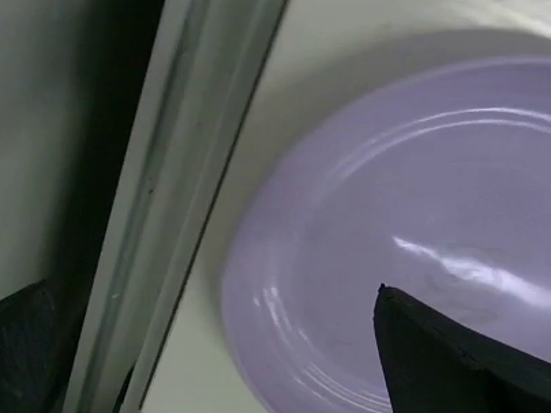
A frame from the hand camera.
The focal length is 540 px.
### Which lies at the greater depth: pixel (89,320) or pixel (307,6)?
The farther one is pixel (89,320).

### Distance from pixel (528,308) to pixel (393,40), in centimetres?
It's about 12.9 centimetres.

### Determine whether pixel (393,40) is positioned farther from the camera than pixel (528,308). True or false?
False

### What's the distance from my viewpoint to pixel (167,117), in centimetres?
Approximately 25.1 centimetres.

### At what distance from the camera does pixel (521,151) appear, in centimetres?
I'd say 20.3 centimetres.

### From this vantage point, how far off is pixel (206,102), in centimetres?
About 24.0 centimetres from the camera.

